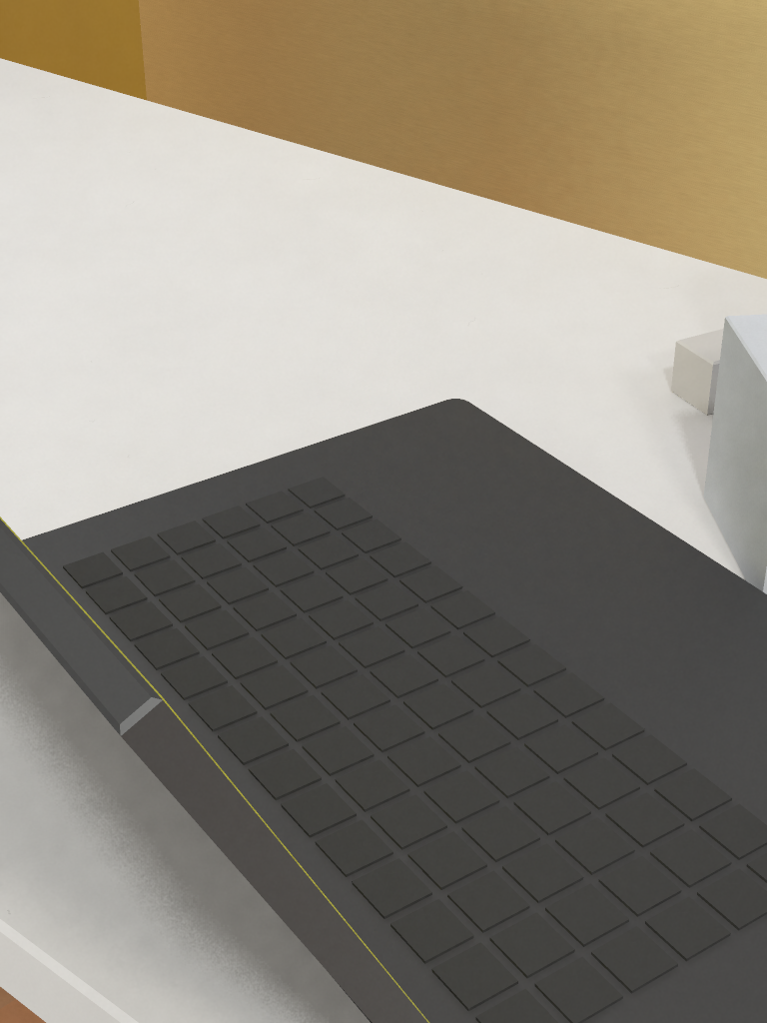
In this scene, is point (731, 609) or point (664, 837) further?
point (731, 609)

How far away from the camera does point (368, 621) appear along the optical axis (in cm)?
54.8

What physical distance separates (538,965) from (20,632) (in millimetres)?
236

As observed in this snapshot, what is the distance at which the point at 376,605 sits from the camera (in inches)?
21.87

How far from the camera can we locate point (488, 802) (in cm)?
47.1

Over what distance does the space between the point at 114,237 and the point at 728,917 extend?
0.565m

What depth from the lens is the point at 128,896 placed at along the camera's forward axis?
1.499 ft

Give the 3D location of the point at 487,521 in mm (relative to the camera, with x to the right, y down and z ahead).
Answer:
(39, 4, 603)

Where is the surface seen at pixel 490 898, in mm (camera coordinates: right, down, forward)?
(29, 106, 438)

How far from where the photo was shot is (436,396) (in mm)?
715

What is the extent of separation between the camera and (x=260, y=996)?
426 mm

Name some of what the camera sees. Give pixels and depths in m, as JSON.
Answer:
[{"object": "laptop", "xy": [442, 718], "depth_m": 0.503}]

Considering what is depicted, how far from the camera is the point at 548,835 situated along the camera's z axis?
46.0 cm

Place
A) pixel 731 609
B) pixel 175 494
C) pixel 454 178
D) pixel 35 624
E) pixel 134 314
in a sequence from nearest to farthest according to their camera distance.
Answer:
pixel 35 624 → pixel 731 609 → pixel 175 494 → pixel 134 314 → pixel 454 178

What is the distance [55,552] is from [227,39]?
3.297 ft

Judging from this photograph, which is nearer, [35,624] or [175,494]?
[35,624]

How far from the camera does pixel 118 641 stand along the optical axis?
0.540 metres

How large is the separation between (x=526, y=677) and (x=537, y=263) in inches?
14.60
